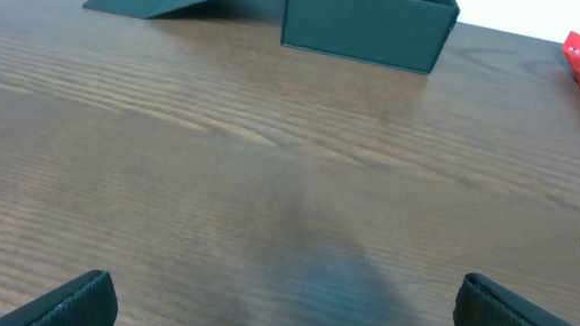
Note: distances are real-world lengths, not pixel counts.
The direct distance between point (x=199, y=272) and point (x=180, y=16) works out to 340 mm.
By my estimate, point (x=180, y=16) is 451 mm from the camera.
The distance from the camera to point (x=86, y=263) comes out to 226 mm.
